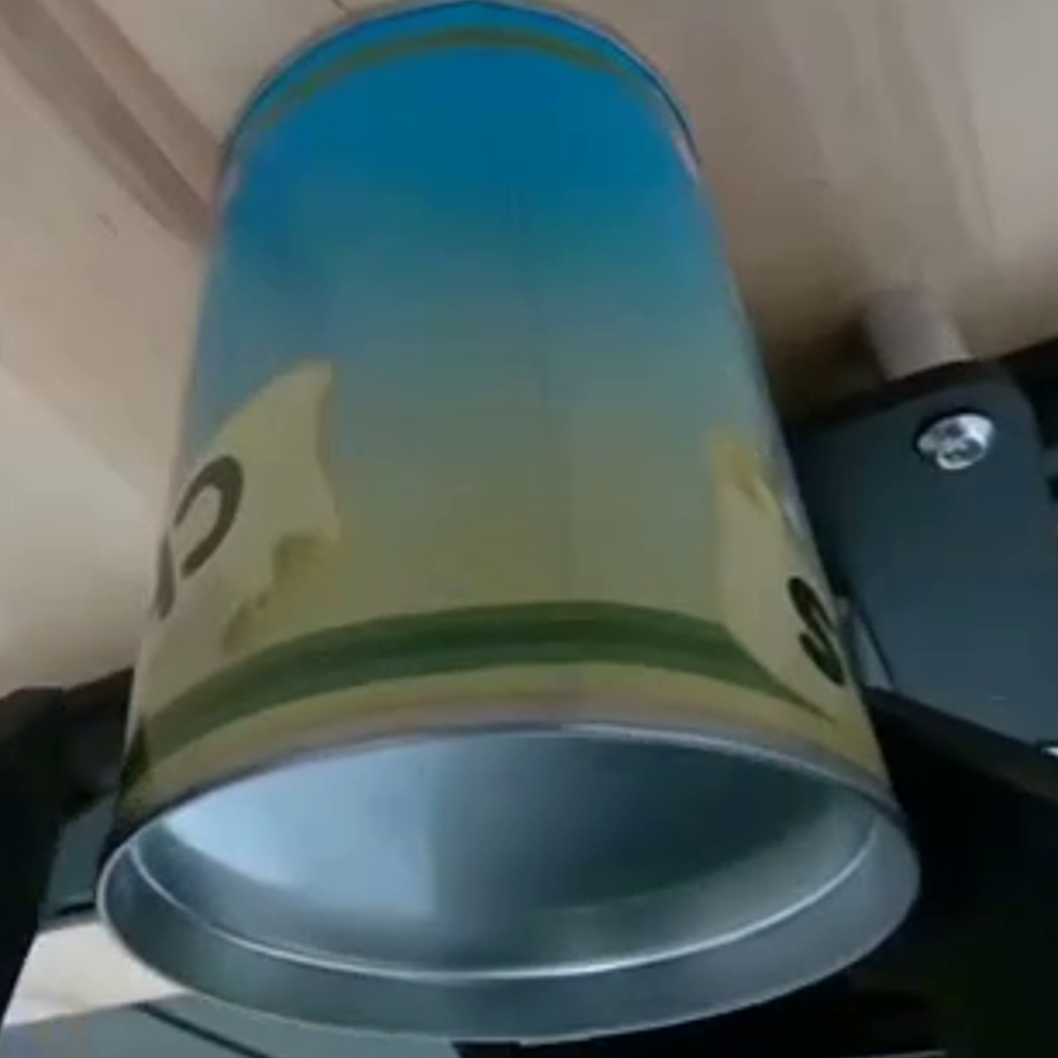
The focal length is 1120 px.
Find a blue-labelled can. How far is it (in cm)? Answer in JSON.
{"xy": [470, 429], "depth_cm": 9.3}
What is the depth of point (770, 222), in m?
0.163
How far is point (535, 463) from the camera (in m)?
0.090
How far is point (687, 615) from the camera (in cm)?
8.4
